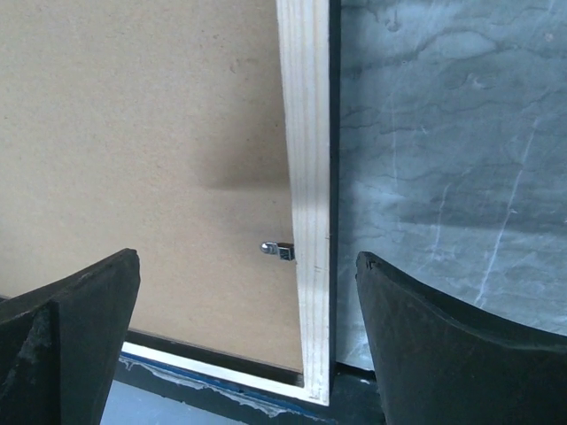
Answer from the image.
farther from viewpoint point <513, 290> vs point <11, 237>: point <11, 237>
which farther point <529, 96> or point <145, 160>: point <145, 160>
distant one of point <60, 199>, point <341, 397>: point <341, 397>
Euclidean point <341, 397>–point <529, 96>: 214 millimeters
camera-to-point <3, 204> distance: 231 millimeters
